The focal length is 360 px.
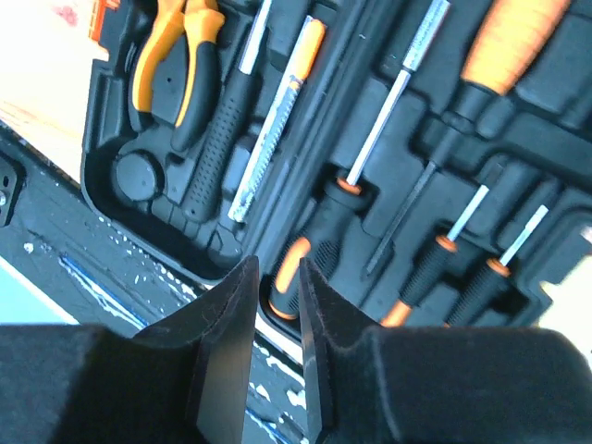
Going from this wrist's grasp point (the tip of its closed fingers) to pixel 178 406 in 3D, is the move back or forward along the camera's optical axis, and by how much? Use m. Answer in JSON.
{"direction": "back", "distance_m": 0.090}

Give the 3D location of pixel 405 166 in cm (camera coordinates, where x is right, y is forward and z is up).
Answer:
(6.1, 19.4, 2.9)

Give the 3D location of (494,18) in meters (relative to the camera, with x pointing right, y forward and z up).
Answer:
(0.092, 0.163, 0.092)

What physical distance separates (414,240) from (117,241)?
0.24 meters

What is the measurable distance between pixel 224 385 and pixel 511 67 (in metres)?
0.18

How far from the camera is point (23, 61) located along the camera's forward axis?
0.29 metres

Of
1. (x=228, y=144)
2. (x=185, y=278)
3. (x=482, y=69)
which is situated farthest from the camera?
(x=185, y=278)

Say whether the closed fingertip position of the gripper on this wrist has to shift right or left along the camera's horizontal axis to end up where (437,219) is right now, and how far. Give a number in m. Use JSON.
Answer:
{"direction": "right", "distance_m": 0.086}

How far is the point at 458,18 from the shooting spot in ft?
0.58

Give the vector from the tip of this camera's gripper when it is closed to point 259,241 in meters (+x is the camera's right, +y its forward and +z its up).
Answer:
(-0.015, 0.080, 0.005)

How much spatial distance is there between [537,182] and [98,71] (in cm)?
26.4

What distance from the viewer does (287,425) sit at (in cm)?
30.4

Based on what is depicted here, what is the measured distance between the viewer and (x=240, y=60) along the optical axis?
8.34 inches

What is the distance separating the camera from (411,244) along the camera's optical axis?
20.5cm

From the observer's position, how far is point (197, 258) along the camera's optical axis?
0.851ft

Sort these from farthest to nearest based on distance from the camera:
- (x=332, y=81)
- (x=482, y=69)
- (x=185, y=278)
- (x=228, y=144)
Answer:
1. (x=185, y=278)
2. (x=228, y=144)
3. (x=332, y=81)
4. (x=482, y=69)

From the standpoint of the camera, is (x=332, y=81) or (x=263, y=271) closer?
(x=332, y=81)

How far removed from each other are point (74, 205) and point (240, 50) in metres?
0.20

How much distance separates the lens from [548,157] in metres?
0.19

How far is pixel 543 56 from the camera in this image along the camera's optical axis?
16.2 centimetres

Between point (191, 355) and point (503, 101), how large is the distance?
18.6 centimetres

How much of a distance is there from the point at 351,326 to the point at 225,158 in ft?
0.57

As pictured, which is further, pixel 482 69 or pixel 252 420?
pixel 252 420

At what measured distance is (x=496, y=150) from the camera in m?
0.19

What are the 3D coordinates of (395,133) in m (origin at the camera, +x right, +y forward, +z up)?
(0.054, 0.191, 0.046)

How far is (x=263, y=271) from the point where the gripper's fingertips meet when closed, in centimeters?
8.4

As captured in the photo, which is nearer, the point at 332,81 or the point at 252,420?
the point at 332,81
